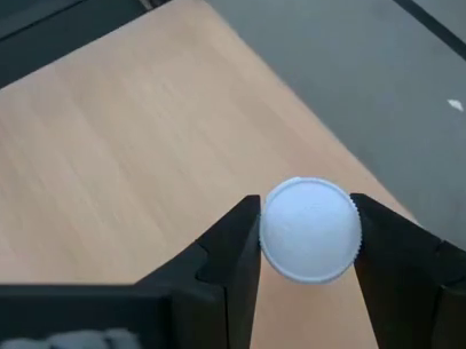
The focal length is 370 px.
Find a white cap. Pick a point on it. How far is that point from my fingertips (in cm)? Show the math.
Where the fingertips would meet: pixel (303, 207), depth ≈ 10.9 cm
White cap: pixel (309, 216), depth ≈ 9.3 cm
Forward = object depth − fingertip depth = 9.3 − 10.9 = -1.6 cm
Right of the fingertips ≈ 0.0 cm
Down from the fingertips ≈ 0.0 cm
Straight-line distance = √(forward² + right² + down²) = √((-1.6)² + 0.0² + 0.0²) = 1.6 cm
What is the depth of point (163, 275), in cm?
6.0
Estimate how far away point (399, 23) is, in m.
1.58
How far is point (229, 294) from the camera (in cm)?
6.0
